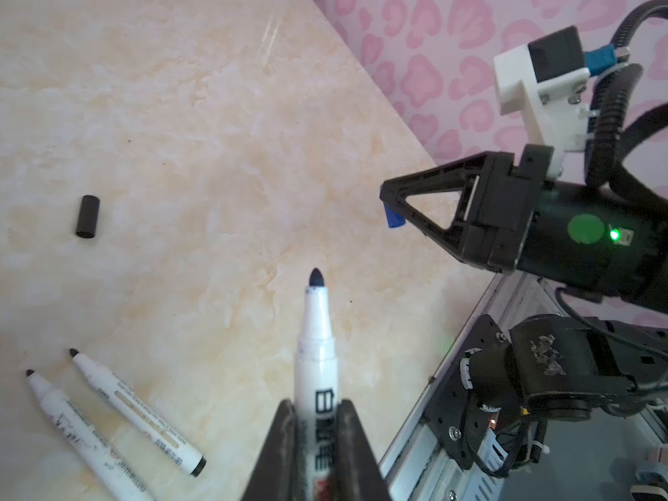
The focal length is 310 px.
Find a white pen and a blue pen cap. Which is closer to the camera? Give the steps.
White pen: pixel (110, 386), depth ≈ 22.3 cm
Blue pen cap: pixel (394, 220), depth ≈ 24.8 cm
Comparison: 22.3 < 24.8
Answer: white pen
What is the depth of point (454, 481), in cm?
32.6
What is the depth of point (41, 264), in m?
0.244
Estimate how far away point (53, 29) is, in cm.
33.6
